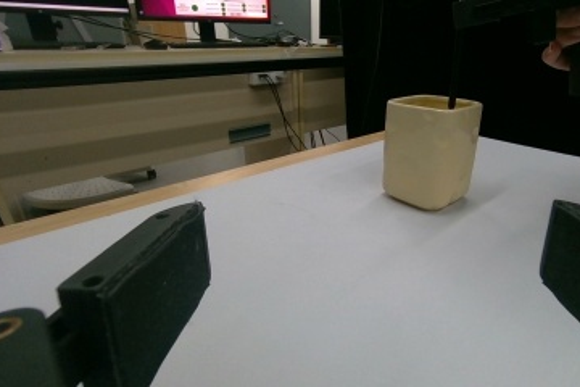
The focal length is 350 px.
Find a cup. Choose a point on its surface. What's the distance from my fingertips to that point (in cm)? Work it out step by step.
Where the fingertips would meet: pixel (367, 217), depth ≈ 11.4 cm
Cup: pixel (430, 131), depth ≈ 33.8 cm
Ahead = object depth - fingertip depth = 33.8 - 11.4 = 22.4 cm
Right of the fingertips ≈ 8.1 cm
Down from the fingertips ≈ -6.8 cm
Total distance = sqrt(ahead^2 + right^2 + down^2) = sqrt(22.4^2 + 8.1^2 + (-6.8)^2) = 24.8 cm
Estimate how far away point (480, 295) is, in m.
0.255
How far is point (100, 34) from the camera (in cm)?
166.7
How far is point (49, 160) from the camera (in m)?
1.159
